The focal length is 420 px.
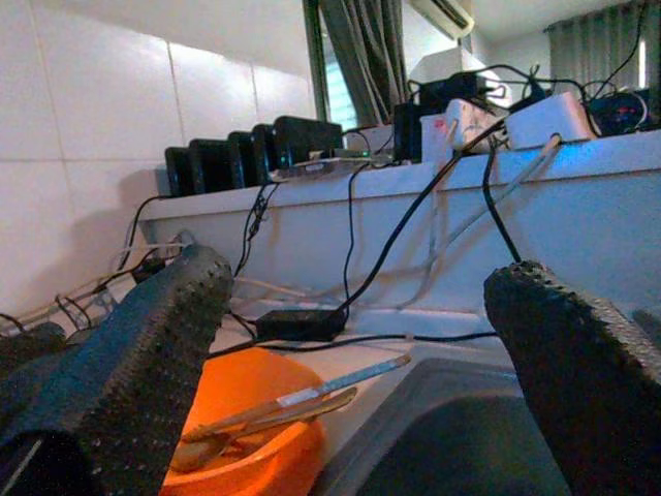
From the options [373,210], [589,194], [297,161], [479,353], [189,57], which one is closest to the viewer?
[589,194]

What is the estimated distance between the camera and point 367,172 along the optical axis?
0.54m

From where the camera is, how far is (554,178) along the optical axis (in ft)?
1.38

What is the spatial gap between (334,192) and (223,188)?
32.1 centimetres

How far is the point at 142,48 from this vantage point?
867 millimetres

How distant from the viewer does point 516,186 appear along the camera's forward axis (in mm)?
454

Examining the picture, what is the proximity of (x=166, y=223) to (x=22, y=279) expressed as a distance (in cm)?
25.5

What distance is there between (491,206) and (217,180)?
21.91 inches

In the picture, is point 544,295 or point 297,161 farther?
point 297,161

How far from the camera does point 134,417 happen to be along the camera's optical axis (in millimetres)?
60

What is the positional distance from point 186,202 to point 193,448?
505mm

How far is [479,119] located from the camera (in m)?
0.49

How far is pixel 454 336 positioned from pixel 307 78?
1019 mm

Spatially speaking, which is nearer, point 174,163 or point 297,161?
point 297,161

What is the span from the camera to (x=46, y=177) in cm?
72.4

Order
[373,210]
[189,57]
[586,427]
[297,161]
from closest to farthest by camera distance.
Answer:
[586,427]
[373,210]
[297,161]
[189,57]

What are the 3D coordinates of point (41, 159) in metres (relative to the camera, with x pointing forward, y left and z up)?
(0.719, 0.501, 0.147)

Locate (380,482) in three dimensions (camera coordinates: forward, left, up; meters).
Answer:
(0.336, -0.042, -0.194)

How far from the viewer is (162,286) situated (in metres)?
0.08

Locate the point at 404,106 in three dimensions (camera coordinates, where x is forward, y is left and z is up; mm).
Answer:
(575, -105, 191)

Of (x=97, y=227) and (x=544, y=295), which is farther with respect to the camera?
(x=97, y=227)

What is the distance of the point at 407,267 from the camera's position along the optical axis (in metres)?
0.55

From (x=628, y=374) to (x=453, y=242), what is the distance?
46.0 cm
